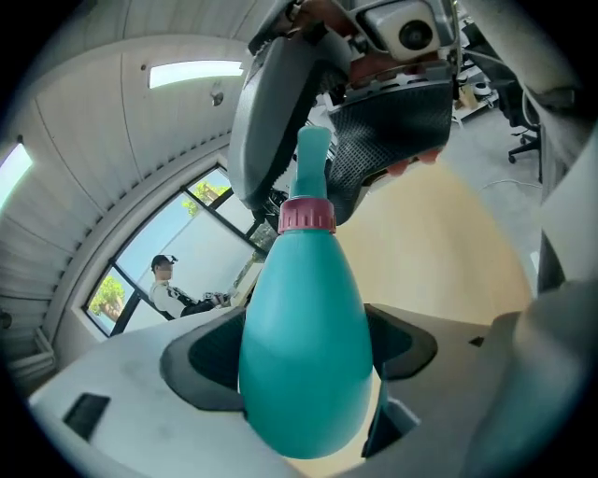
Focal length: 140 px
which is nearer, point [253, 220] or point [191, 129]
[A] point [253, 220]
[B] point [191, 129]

B

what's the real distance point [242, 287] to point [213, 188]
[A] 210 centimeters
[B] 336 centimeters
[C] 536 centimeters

A

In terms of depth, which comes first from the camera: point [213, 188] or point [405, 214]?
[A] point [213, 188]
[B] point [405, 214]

B

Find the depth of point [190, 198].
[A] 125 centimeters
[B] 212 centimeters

B

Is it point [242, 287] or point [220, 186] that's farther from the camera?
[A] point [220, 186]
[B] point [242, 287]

A

